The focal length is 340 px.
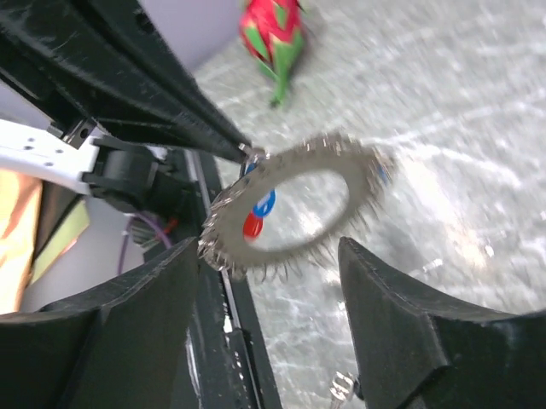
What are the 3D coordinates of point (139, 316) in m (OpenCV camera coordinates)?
(-0.036, 0.030, 0.086)

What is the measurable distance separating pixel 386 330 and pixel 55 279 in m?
0.71

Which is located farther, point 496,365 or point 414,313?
point 414,313

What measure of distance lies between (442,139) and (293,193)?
0.605 ft

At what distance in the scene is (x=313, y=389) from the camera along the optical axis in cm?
34.4

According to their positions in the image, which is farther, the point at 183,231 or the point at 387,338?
the point at 183,231

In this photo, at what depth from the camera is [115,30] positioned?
0.453 feet

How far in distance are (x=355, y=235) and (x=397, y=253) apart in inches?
1.97

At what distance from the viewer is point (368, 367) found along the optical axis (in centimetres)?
9.9

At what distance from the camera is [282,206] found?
0.44 meters

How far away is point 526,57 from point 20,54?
0.44 metres

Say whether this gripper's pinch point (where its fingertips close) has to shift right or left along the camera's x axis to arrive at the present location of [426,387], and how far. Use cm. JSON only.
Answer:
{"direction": "right", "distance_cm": 3.4}

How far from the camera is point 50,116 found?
0.556 feet

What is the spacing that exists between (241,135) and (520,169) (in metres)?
0.29

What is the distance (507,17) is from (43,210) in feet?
2.87

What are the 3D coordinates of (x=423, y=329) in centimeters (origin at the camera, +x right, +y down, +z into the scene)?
(2.6, 2.3, 6.0)

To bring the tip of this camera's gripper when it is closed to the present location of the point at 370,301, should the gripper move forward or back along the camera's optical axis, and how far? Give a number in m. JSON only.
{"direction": "back", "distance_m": 0.053}

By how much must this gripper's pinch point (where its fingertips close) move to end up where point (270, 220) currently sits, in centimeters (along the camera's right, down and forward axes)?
(-0.7, 0.4, 29.2)

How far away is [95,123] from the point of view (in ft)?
0.60

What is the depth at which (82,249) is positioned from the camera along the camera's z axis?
61.4 cm

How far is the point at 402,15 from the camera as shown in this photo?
45.0 cm

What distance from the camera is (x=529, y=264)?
29.3 centimetres

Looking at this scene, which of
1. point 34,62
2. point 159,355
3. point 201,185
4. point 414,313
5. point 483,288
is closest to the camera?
point 414,313

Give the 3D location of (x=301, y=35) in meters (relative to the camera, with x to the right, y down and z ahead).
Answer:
(0.032, -0.243, 0.483)

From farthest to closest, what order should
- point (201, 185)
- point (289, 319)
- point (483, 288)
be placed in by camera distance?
1. point (201, 185)
2. point (289, 319)
3. point (483, 288)

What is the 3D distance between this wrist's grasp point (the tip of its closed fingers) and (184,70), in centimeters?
9.3

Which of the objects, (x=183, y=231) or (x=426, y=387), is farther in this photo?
(x=183, y=231)
